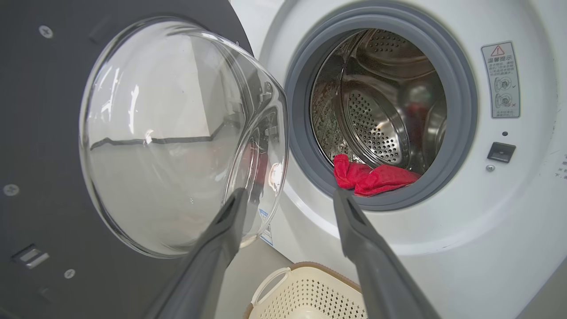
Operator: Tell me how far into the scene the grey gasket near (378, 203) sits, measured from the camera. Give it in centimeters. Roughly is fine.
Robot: 39 centimeters.
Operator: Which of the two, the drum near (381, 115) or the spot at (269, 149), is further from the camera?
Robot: The drum near (381, 115).
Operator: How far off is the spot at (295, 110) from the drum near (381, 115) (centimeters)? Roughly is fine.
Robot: 37 centimeters.
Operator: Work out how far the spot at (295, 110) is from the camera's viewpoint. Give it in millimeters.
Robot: 471 millimeters.
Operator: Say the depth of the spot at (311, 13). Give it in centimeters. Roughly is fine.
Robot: 35 centimeters.
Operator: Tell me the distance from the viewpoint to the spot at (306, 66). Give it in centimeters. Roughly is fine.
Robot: 41 centimeters.
